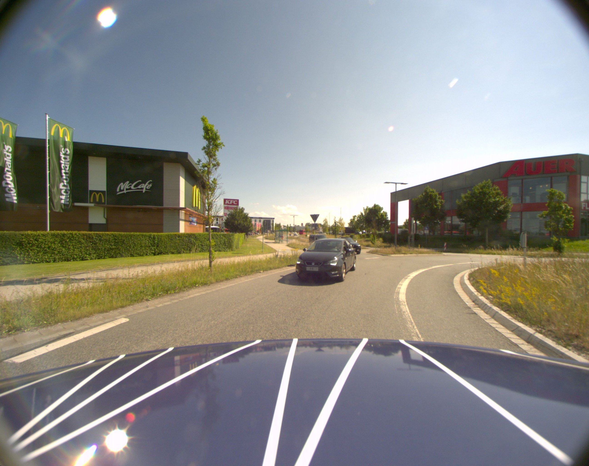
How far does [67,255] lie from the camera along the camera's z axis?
36.1 feet

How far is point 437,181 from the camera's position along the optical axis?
130 ft

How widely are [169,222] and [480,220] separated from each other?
35410 millimetres

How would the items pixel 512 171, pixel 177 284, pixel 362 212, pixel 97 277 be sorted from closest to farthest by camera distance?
pixel 177 284, pixel 97 277, pixel 512 171, pixel 362 212

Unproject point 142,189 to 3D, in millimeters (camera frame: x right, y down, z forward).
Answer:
(-14931, -4496, 20197)

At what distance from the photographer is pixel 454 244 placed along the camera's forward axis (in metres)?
29.0

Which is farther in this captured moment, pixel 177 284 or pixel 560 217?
pixel 560 217

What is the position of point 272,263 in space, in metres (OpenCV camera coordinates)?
(-1.18, 1.41, 10.48)

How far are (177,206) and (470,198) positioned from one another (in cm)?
3463

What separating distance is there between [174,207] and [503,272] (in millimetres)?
24363

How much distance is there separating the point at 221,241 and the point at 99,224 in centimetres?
1234

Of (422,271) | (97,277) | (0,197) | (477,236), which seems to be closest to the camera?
(97,277)

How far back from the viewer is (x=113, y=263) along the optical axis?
1126 centimetres

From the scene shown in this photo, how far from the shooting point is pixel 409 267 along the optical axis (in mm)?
11123

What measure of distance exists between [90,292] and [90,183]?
20.3m

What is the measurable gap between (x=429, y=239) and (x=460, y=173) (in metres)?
12.9

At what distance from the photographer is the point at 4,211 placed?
14738mm

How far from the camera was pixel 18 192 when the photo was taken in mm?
15475

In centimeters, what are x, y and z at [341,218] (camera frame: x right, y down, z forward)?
(1735, -654, 7829)

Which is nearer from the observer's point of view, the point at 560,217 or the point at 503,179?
the point at 560,217

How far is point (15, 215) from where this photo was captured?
18.2m

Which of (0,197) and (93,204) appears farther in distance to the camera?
(93,204)

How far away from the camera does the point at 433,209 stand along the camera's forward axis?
1243 inches
